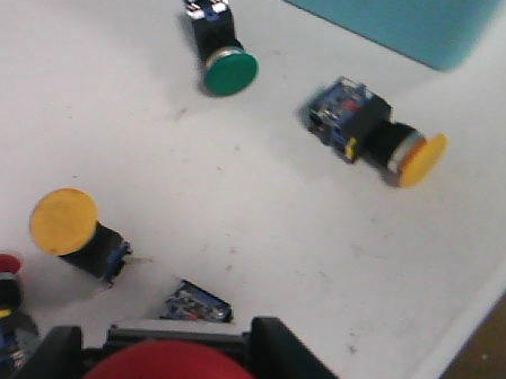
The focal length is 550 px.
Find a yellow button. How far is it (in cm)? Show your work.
Position in the image: (62, 223)
Opposite edges: (38, 246), (88, 197)
Size in the image = √((88 − 38)² + (246 − 197)²) = 70 px
Actual size ≈ 3.4 cm
Distance from the camera = focal length × actual size ÷ size in the image = 550 × 3.4 ÷ 70 = 26.7 cm
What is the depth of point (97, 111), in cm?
41.2
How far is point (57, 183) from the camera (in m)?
0.40
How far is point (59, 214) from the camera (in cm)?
27.6
